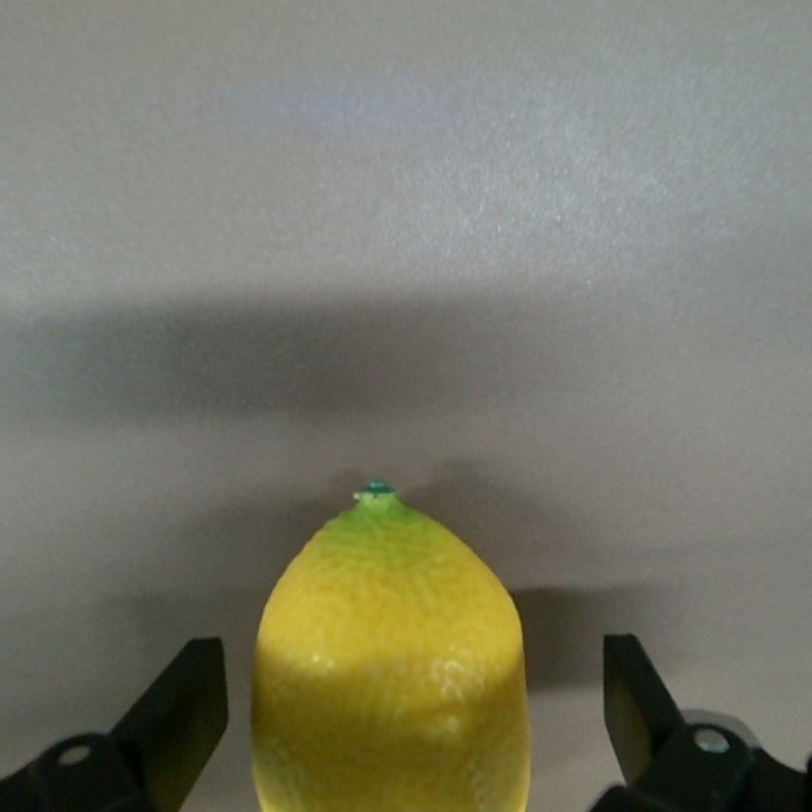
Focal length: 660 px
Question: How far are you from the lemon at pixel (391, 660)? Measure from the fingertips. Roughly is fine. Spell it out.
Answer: Five centimetres

